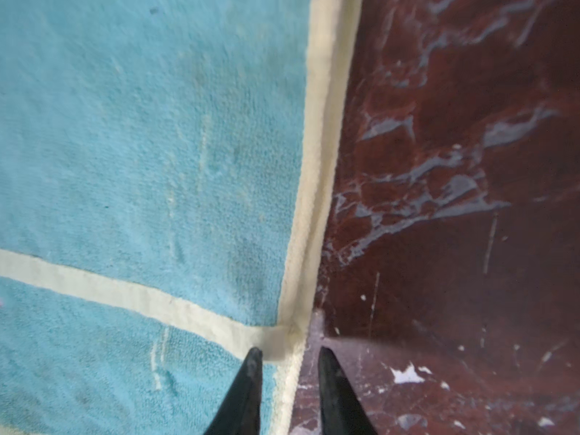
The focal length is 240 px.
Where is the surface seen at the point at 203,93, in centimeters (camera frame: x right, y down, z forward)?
(-2.8, -3.8, 8.0)

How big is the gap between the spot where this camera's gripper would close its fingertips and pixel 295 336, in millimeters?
12

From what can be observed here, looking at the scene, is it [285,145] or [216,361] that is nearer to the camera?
[285,145]

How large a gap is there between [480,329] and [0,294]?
0.228 meters

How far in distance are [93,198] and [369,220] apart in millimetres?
107

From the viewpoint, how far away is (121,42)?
3.07 inches

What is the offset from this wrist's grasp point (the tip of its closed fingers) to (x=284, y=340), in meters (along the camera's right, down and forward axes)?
(0.000, -0.002, 0.010)

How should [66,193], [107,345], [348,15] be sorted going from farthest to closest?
[107,345], [66,193], [348,15]

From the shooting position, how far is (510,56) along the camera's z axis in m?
0.069

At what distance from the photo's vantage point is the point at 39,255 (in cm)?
11.1

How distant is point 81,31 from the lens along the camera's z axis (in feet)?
0.259

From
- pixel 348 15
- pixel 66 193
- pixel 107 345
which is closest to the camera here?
pixel 348 15

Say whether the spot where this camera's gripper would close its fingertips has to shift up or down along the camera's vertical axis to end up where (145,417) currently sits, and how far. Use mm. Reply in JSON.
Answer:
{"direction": "down", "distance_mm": 51}

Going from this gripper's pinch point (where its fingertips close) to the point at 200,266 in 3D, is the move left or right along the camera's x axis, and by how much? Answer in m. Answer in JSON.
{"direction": "left", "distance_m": 0.034}

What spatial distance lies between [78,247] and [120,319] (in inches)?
1.42

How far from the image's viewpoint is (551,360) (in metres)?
0.088

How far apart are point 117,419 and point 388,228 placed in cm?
17.7

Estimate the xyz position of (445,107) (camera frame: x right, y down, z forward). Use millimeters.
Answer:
(48, -31, 75)

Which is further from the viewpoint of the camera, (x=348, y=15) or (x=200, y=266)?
(x=200, y=266)

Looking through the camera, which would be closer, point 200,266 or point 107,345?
point 200,266

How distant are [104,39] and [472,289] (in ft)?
0.482

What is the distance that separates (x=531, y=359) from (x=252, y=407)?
0.101 metres

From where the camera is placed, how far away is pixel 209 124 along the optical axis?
0.082 meters

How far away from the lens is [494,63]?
7.0cm

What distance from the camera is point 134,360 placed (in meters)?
0.121

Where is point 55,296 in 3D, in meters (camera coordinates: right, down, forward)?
(-0.115, 0.036, 0.118)

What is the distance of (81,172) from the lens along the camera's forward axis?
94 mm
